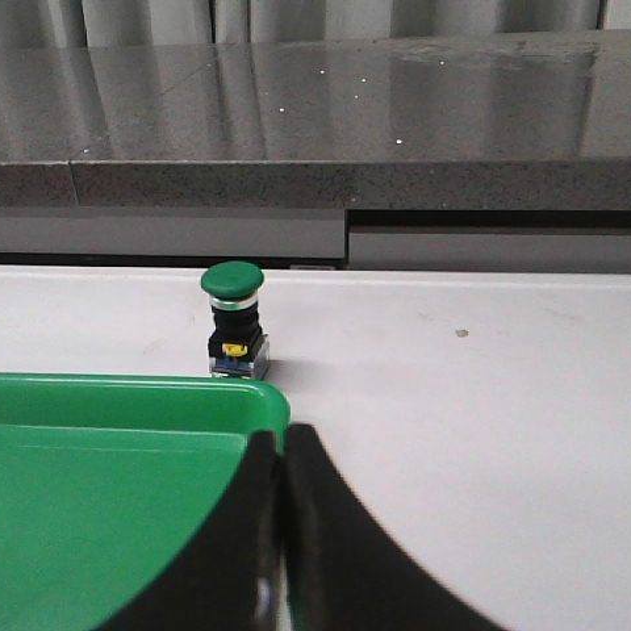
Question: How far would the fingers have to move in a straight line to touch the green tray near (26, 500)?
Answer: 27.1 centimeters.

